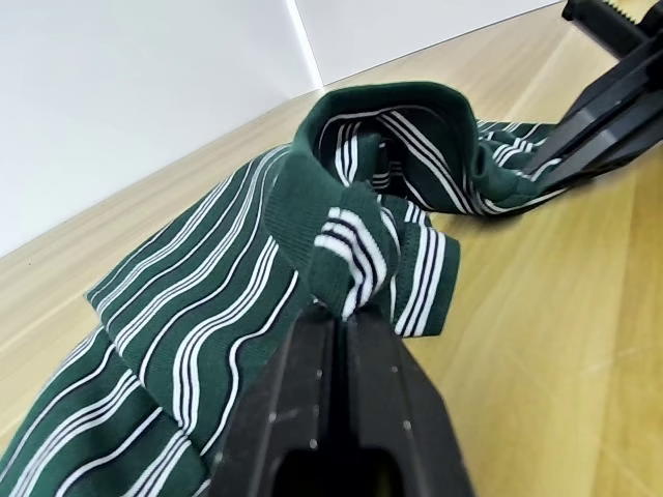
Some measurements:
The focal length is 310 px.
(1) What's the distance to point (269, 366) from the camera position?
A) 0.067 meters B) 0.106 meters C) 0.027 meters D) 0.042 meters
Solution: A)
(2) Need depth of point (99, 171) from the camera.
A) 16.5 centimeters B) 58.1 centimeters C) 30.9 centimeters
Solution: B)
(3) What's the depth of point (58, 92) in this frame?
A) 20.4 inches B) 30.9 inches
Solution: A)
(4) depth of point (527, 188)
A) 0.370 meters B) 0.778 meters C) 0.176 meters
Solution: C)
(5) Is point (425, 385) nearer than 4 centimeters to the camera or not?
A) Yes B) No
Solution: B)
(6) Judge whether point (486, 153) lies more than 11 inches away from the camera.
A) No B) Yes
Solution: A)
